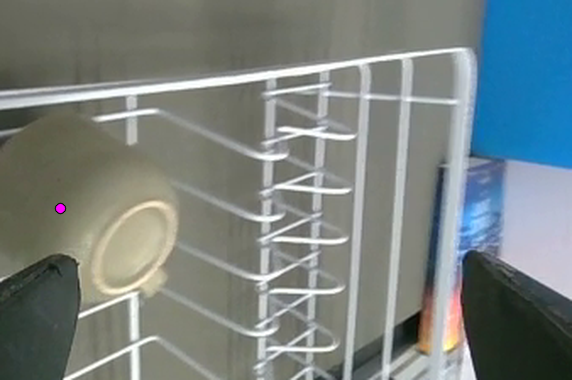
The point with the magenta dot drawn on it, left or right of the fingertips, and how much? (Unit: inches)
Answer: 2.8 to the left
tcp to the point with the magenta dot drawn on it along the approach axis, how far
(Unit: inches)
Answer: 2.3
